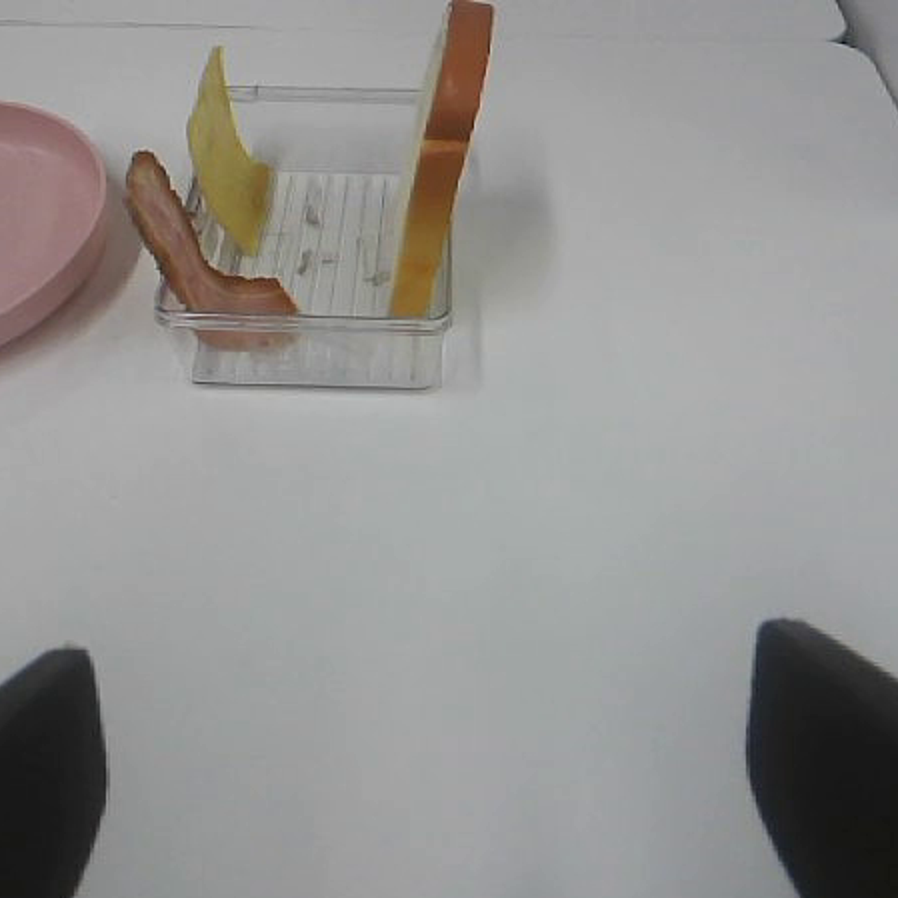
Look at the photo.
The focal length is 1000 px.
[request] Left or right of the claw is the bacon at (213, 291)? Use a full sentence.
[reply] Relative to the end effector, the bacon at (213, 291) falls on the left.
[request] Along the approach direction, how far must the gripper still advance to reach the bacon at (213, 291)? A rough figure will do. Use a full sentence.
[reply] Along the gripper's pointing direction, the bacon at (213, 291) lies ahead of the fingertips by 14 in.
